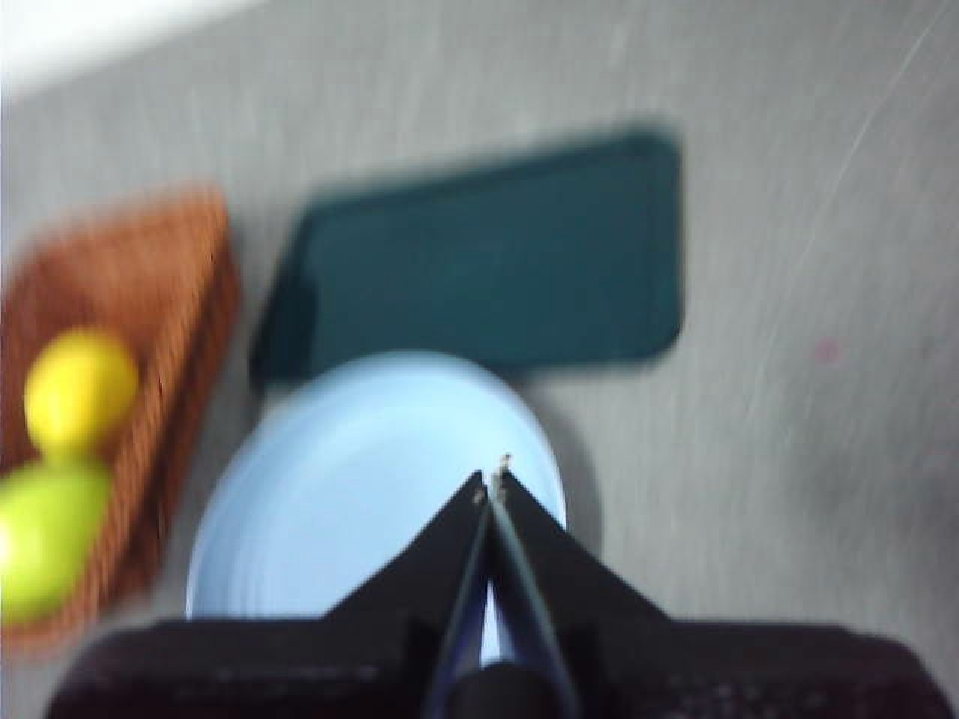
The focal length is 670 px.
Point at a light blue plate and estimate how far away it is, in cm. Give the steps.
Location: (361, 480)
Endpoints: (197, 538), (534, 418)
Size in the image = sqrt((534 - 197)**2 + (538 - 418)**2) = 358 px
Real size ~ 18.4 cm
Depth = focal length * real size / size in the image = 670 * 18.4 / 358 = 34.4 cm
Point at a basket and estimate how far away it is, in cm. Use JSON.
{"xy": [152, 255], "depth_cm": 48.0}
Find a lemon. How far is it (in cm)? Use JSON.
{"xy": [83, 390], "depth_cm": 38.5}
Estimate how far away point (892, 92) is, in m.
0.351
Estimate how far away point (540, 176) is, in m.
0.408
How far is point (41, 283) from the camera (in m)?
0.489
